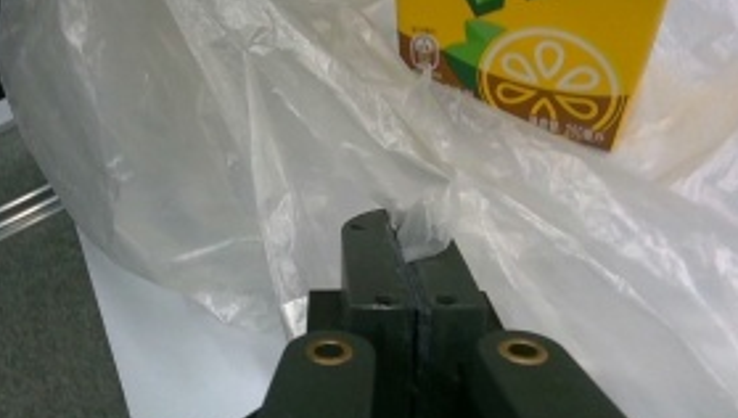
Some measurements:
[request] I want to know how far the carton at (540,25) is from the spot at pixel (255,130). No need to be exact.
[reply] 72 mm
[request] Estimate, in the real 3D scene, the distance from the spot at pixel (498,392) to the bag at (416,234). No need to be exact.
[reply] 40 mm
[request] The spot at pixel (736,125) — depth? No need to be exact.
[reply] 153 mm
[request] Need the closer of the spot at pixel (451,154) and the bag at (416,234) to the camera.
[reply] the bag at (416,234)
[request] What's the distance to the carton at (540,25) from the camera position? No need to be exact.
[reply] 140 mm
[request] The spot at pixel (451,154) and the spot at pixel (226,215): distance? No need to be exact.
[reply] 55 mm
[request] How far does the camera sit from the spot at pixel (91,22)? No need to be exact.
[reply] 139 mm
